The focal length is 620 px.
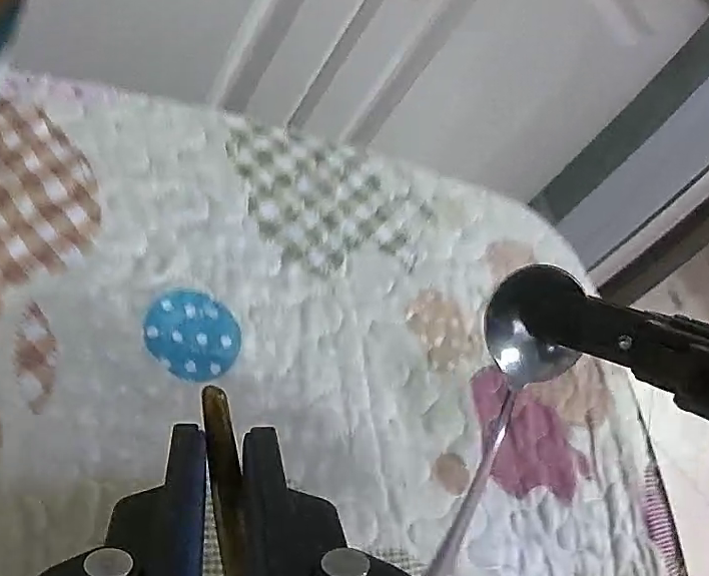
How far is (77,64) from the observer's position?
19.08 inches

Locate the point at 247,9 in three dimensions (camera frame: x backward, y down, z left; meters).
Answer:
(-0.499, -0.245, 0.084)

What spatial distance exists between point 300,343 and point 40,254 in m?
0.118

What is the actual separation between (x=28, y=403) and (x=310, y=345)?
126 millimetres

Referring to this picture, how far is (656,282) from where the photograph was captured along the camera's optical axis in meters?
1.086

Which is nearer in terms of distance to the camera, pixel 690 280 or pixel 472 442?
pixel 472 442

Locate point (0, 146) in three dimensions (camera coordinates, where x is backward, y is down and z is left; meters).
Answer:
(-0.238, -0.065, 0.155)

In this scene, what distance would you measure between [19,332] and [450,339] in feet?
0.698

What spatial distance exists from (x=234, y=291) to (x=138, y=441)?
0.084 metres

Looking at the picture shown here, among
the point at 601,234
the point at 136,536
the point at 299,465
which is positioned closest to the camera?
the point at 136,536

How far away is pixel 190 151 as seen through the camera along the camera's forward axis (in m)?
0.297

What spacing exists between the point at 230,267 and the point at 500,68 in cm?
50.3

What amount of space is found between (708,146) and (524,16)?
32.6cm

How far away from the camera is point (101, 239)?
9.58 inches

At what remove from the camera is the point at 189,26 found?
49.5cm

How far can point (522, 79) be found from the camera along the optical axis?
0.681 metres

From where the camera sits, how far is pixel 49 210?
237mm

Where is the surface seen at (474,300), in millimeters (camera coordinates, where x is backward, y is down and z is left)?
(-354, 7, -70)

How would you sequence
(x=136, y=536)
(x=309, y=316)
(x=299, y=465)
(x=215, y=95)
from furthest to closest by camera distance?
(x=215, y=95) > (x=309, y=316) > (x=299, y=465) > (x=136, y=536)

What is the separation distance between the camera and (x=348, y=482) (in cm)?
24.5

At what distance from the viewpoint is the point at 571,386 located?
364 millimetres
